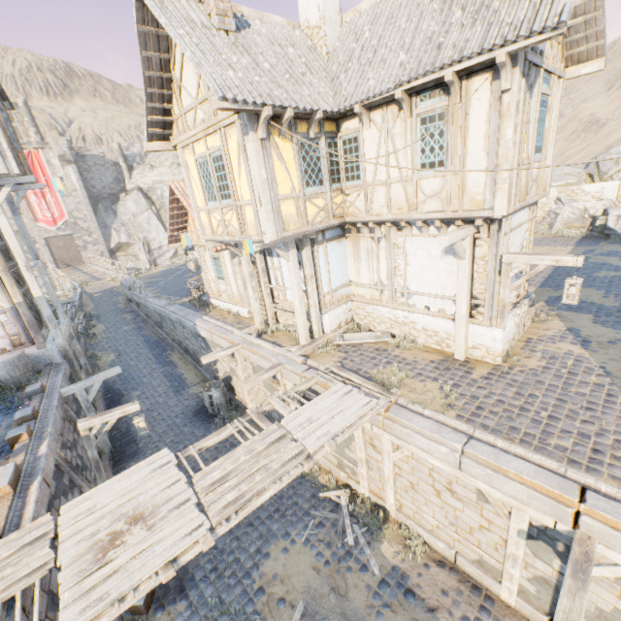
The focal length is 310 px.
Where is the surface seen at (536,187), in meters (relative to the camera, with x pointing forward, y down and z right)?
(8.23, -3.25, 5.98)

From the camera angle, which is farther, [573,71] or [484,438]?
[573,71]

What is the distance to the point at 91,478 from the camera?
9727 mm

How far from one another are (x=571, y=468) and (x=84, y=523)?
853 cm

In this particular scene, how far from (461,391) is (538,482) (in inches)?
106

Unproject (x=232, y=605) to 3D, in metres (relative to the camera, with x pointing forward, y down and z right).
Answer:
(7.00, 6.66, -1.76)

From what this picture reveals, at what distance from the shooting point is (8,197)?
12.6m

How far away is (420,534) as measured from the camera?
768cm

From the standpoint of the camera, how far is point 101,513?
5.59 metres

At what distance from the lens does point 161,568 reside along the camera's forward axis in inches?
183

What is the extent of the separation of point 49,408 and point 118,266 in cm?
2384

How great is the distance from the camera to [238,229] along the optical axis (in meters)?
9.09

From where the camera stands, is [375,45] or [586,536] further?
[375,45]

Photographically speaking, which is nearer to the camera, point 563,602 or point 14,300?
point 563,602

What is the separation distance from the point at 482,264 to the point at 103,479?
12315mm

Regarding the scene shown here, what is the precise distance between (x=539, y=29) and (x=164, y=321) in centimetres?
1893

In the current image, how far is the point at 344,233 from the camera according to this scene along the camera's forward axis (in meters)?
11.0

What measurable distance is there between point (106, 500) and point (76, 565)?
1.11m

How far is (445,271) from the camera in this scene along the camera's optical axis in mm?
8852

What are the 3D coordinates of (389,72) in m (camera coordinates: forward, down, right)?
(7.44, -5.71, 1.89)

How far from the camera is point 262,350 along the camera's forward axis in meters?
10.9

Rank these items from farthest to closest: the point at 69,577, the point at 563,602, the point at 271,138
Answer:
the point at 271,138
the point at 69,577
the point at 563,602

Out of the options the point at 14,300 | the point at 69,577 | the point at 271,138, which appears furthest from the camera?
the point at 14,300
